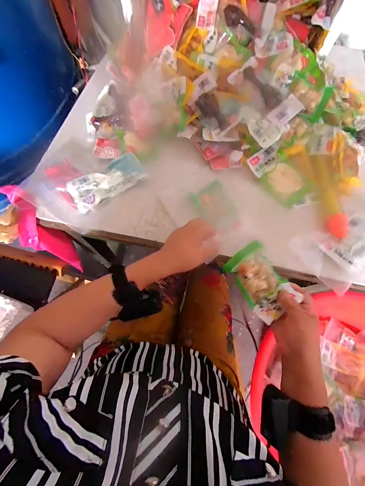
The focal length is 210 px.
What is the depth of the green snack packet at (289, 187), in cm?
45.8
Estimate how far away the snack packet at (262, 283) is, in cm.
34.5
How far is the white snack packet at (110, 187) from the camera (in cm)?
45.6
